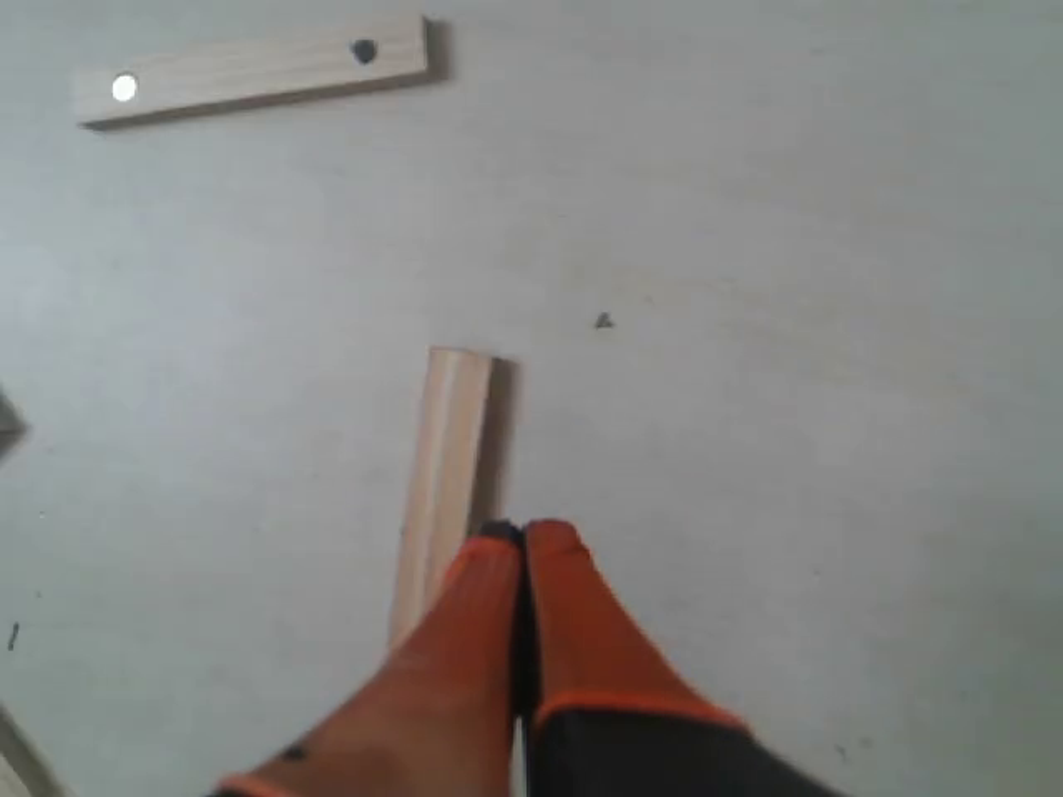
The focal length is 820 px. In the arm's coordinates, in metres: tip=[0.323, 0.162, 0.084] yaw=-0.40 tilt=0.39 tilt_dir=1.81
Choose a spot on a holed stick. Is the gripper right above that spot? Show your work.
Holed stick: at (251, 73)
Spot straight below the gripper: (608, 469)
Gap right in the image ≈ -0.108 m
Gap up in the image ≈ 0.109 m
Image right, in the arm's axes = (cos(yaw), sin(yaw)) = (cos(-0.40), sin(-0.40)) = (0.921, -0.389)
Image up, in the arm's axes = (-sin(yaw), cos(yaw)) = (0.389, 0.921)
Move = gap right · image right + gap up · image up = -0.108 · (0.921, -0.389) + 0.109 · (0.389, 0.921) = (-0.057, 0.142) m
New position = tip + move = (0.323, 0.162) + (-0.057, 0.142) = (0.266, 0.304) m
Distance to move = √((-0.057)² + 0.142²) = 0.153 m
Lined up (within 0.02 m)? 0.153 ≥ 0.02, so no
